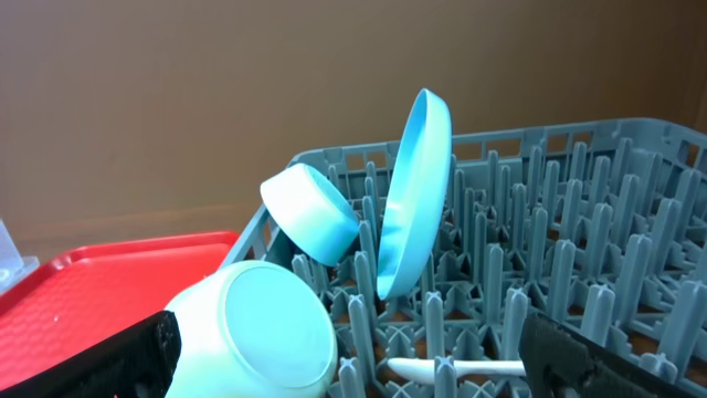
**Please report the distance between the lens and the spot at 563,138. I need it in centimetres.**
Roughly 49.4 centimetres

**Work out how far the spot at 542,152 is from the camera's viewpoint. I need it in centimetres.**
Roughly 49.7 centimetres

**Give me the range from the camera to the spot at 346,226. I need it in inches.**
Roughly 14.1 inches

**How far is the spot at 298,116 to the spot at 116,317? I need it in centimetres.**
Roughly 37.5 centimetres

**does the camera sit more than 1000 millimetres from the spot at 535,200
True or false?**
False

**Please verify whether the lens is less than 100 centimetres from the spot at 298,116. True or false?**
True

